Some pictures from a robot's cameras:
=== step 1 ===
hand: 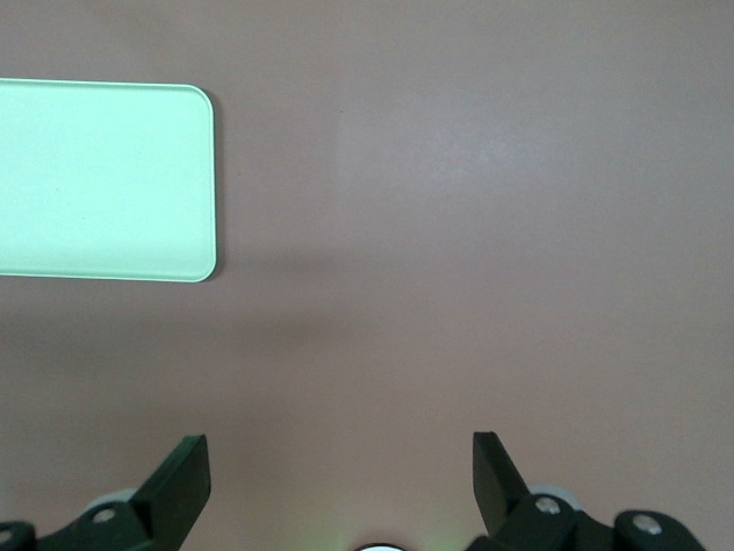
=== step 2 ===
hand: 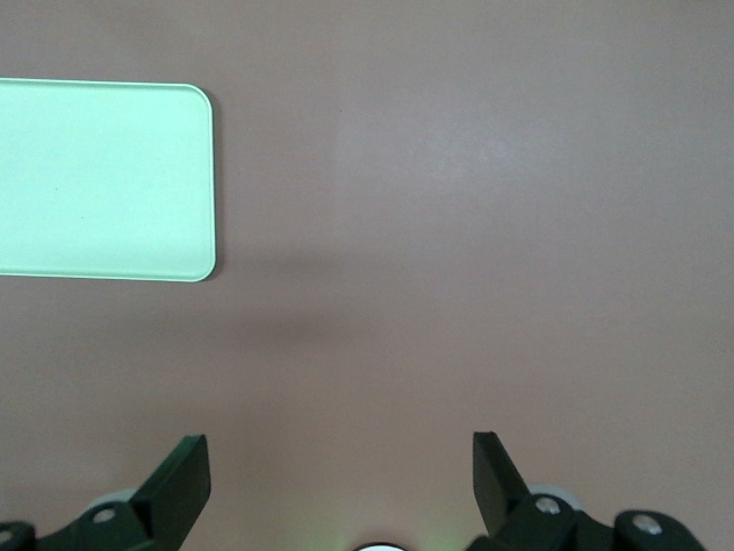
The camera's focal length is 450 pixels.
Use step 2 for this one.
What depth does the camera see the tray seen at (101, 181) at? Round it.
24 in
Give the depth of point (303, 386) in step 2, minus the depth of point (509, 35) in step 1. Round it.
4 in
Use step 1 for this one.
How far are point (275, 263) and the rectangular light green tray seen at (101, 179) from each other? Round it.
10 in
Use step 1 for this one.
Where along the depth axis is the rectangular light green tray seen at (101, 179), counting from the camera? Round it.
24 in
